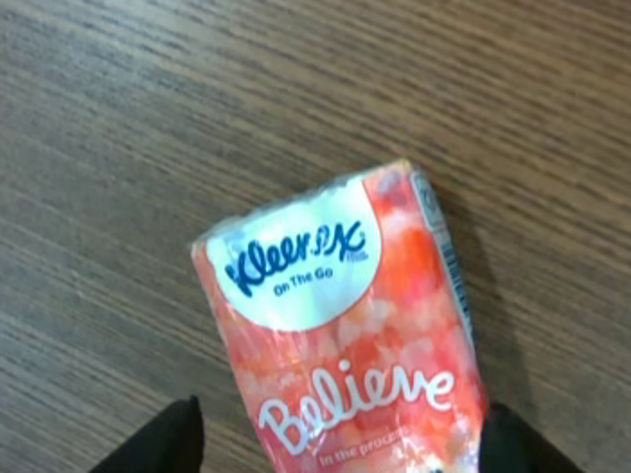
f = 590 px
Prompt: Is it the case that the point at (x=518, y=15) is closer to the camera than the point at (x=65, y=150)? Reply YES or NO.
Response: YES

